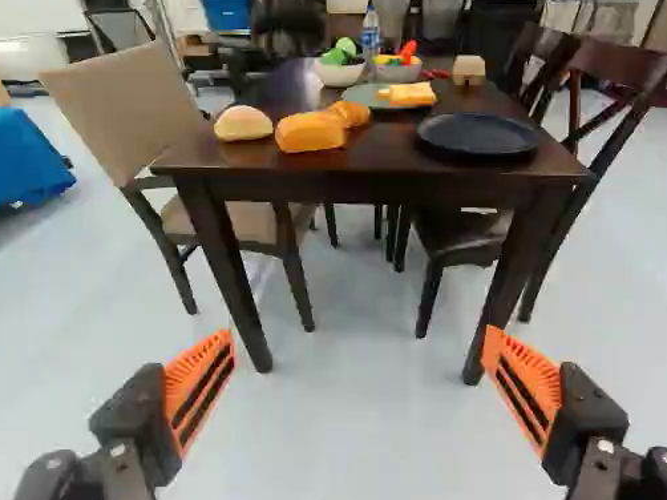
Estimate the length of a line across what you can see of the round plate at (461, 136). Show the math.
Real size ≈ 24.4 cm
Edges: (417, 136), (537, 136)
Apparent size = 537 − 417 = 120 px
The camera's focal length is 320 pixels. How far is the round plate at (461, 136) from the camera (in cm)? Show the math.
Distance = focal length × real size / apparent size = 320 × 24.4 / 120 = 65.1 cm
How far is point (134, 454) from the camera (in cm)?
10.3
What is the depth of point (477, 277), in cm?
134.7
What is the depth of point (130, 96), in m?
0.848
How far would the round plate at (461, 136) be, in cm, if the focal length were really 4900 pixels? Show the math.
Distance = focal length × real size / apparent size = 4900 × 24.4 / 120 = 996.3 cm
